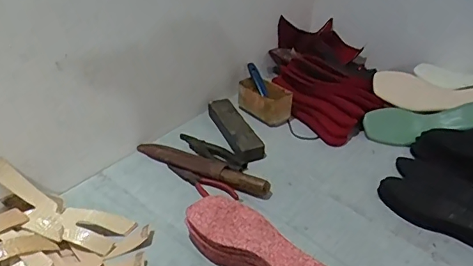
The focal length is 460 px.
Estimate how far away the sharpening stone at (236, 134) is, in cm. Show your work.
Edge pixels: (211, 101), (258, 160)
Actual span parallel to the image plane ~ 15.6 cm
Span in the image = sqrt((258 - 211)**2 + (160 - 101)**2) = 75 px
Depth = focal length * actual span / span in the image = 460 * 15.6 / 75 = 95.7 cm
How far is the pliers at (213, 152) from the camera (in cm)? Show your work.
Edge pixels: (180, 138), (247, 165)
Actual span parallel to the image plane ~ 14.4 cm
Span in the image = sqrt((247 - 180)**2 + (165 - 138)**2) = 72 px
Depth = focal length * actual span / span in the image = 460 * 14.4 / 72 = 92.0 cm
